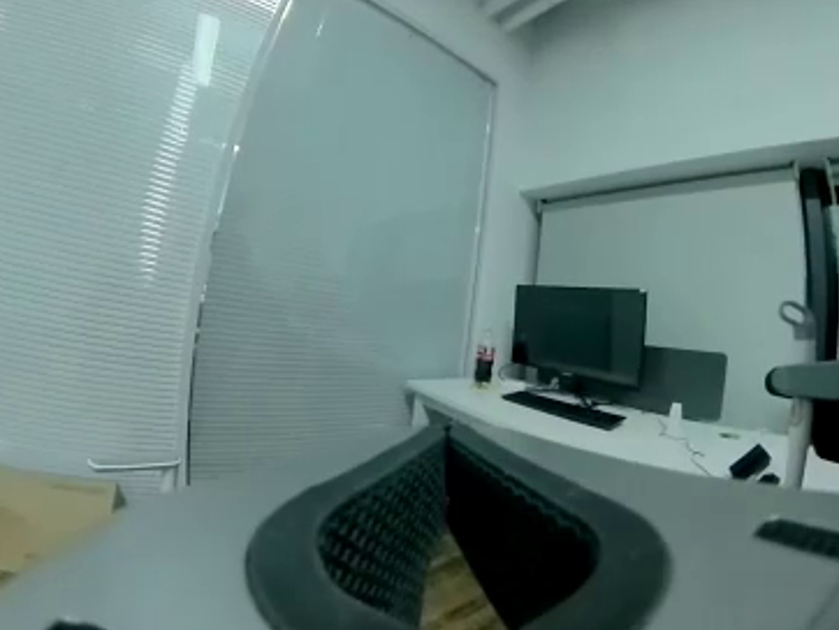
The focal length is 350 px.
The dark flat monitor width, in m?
0.36
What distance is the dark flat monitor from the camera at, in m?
1.32
